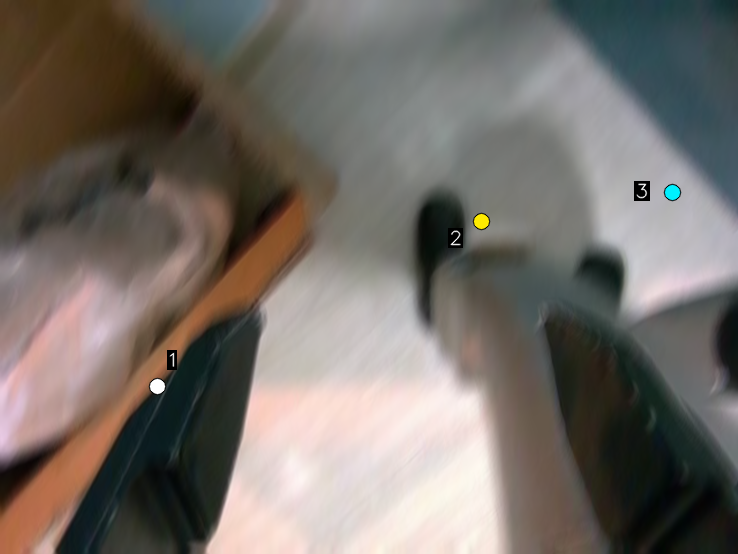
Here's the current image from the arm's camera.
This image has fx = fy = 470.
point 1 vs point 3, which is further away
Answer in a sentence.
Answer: Of point 1 and point 3, the one with the larger depth is point 3.
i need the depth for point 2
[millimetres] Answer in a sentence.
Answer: Point 2 lies at roughly 638 millimetres from the camera.
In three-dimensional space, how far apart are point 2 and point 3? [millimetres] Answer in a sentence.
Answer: The distance of point 2 from point 3 is about 250 millimetres.
